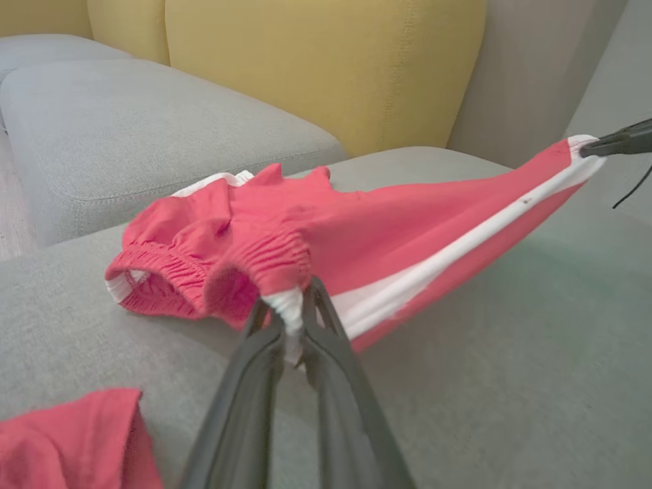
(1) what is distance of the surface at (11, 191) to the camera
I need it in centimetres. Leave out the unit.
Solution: 98.3
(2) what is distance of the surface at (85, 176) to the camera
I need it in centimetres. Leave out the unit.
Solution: 43.5
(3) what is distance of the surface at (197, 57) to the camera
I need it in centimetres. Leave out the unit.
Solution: 114.3
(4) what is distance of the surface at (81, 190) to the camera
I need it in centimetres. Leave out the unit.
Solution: 42.1
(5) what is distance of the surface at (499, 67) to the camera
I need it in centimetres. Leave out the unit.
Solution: 80.2
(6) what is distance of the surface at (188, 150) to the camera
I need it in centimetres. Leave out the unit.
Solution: 52.3
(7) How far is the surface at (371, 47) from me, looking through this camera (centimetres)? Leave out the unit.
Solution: 66.8
